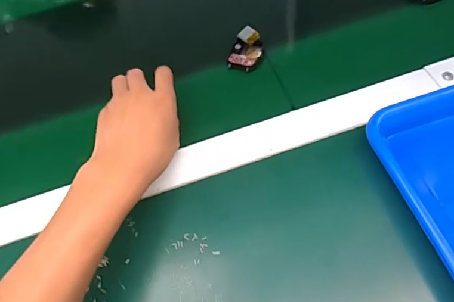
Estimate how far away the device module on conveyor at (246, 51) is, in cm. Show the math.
Edge pixels: (250, 26), (232, 68)
Real size ≈ 5.5 cm
Size in pixels = √((250 − 232)² + (68 − 26)²) = 46 px
Focal length ≈ 400 px
Depth = focal length × real size ÷ size in pixels = 400 × 5.5 ÷ 46 = 47.8 cm
